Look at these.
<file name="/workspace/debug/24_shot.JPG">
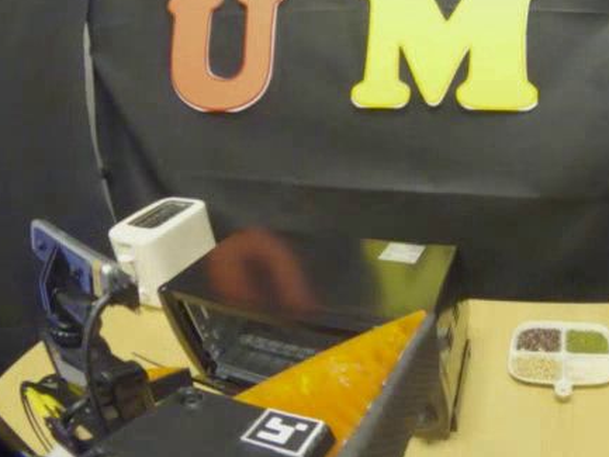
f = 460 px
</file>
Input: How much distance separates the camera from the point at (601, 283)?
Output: 73.0 cm
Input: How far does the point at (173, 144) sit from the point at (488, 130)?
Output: 75.0 cm
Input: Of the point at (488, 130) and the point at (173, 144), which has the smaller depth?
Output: the point at (488, 130)
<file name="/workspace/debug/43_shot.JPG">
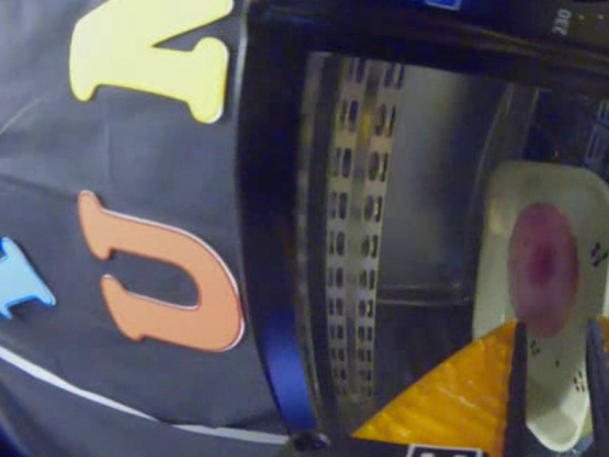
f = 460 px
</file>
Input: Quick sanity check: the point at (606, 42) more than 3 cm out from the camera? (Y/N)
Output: Y
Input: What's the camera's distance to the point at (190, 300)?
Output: 76.9 cm
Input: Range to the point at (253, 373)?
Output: 85.0 cm
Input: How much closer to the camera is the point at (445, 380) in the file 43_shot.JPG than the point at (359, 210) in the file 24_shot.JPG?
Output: 79.1 cm
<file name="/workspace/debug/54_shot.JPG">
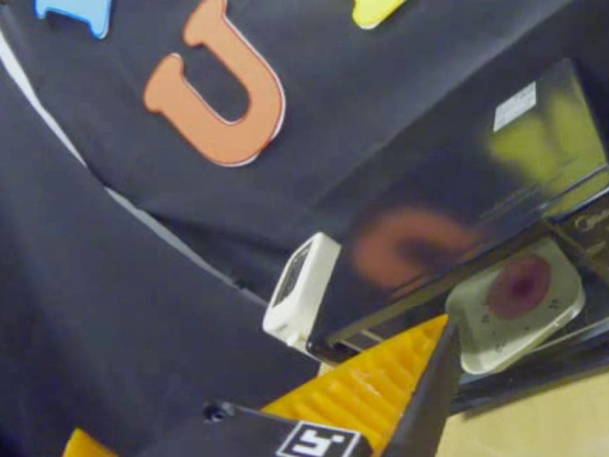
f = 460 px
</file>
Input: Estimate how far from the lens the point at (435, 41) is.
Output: 60.9 cm
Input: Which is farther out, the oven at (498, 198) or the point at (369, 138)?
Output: the point at (369, 138)
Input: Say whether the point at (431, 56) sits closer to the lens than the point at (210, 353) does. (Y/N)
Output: Y
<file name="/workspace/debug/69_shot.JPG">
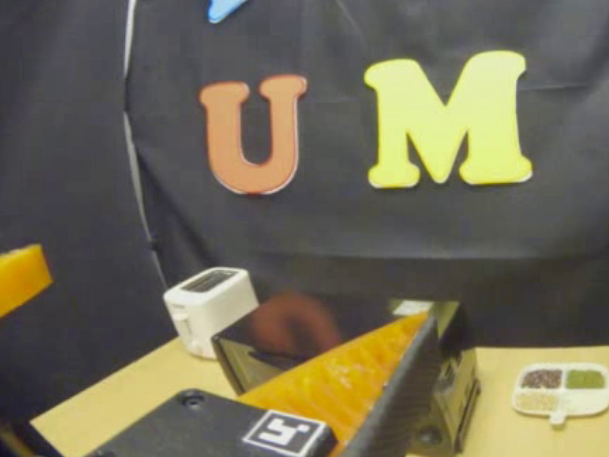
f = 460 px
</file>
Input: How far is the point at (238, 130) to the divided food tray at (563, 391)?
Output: 96.9 cm
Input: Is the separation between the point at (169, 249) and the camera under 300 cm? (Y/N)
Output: Y
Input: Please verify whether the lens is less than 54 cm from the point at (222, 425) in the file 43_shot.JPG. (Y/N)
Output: N
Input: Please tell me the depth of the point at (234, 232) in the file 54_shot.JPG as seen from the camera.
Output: 108.2 cm
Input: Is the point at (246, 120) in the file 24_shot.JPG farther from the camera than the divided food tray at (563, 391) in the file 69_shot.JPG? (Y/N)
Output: Y
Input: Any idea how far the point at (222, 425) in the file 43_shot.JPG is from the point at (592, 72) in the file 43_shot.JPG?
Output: 112.5 cm
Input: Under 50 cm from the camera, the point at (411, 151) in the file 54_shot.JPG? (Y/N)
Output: N
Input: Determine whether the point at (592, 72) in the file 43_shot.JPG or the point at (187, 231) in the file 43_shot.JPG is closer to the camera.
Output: the point at (592, 72) in the file 43_shot.JPG
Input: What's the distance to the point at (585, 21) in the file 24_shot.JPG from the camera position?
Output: 58.0 cm
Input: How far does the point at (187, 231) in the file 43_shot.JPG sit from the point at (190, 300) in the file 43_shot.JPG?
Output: 15.4 cm
